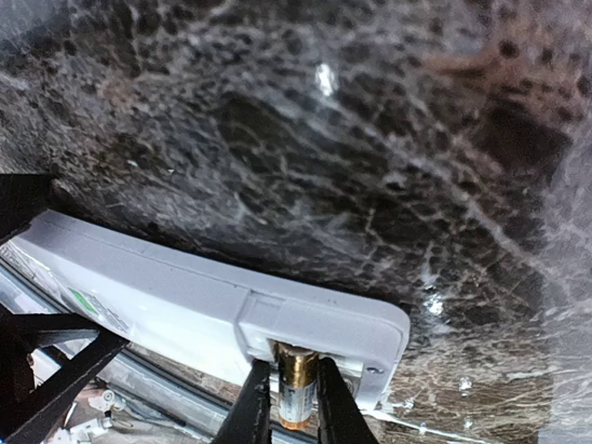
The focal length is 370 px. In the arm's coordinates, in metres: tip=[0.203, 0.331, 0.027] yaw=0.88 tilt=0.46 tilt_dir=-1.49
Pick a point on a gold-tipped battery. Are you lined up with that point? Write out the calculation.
Gold-tipped battery: pixel (296, 362)
Going straight down, the gripper lands at: (307, 337)
Gap right in the picture ≈ 0.002 m
Gap up in the picture ≈ 0.021 m (as if seen from straight overhead; perspective puts the point's pixel below the landing spot)
Picture right, in the arm's axes = (cos(yaw), sin(yaw)) = (cos(0.88), sin(0.88)) = (0.637, 0.771)
Picture up, in the arm's axes = (-sin(yaw), cos(yaw)) = (-0.771, 0.637)
Move = gap right · picture right + gap up · picture up = 0.002 · (0.637, 0.771) + 0.021 · (-0.771, 0.637) = (-0.015, 0.015) m
New position = tip + move = (0.203, 0.331) + (-0.015, 0.015) = (0.188, 0.346) m
Distance to move = √((-0.015)² + 0.015²) = 0.021 m
Lined up (within 0.02 m)? 0.021 ≥ 0.02, so no
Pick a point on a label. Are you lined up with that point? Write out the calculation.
Label: pixel (296, 403)
Going straight down, the gripper lands at: (307, 337)
Gap right in the picture ≈ 0.005 m (as if seen from straight overhead; perspective puts the point's pixel left of the landing spot)
Gap up in the picture ≈ 0.021 m (as if seen from straight overhead; perspective puts the point's pixel below the landing spot)
Picture right, in the arm's axes = (cos(yaw), sin(yaw)) = (cos(0.88), sin(0.88)) = (0.637, 0.771)
Picture up, in the arm's axes = (-sin(yaw), cos(yaw)) = (-0.771, 0.637)
Move = gap right · picture right + gap up · picture up = 0.005 · (0.637, 0.771) + 0.021 · (-0.771, 0.637) = (-0.013, 0.017) m
New position = tip + move = (0.203, 0.331) + (-0.013, 0.017) = (0.190, 0.348) m
Distance to move = √((-0.013)² + 0.017²) = 0.021 m
Lined up (within 0.02 m)? 0.021 ≥ 0.02, so no
